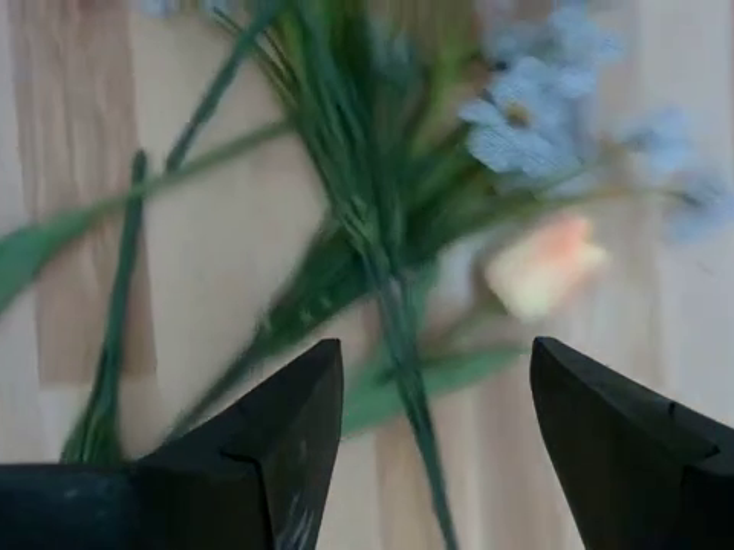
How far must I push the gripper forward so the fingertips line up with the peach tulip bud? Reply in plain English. The forward distance from the fingertips along the gripper's pointing direction to the peach tulip bud is 82 millimeters.
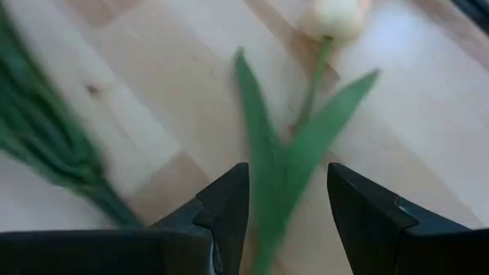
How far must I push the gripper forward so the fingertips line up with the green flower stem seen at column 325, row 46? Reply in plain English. The forward distance from the fingertips along the gripper's pointing direction to the green flower stem seen at column 325, row 46 is 52 millimeters.
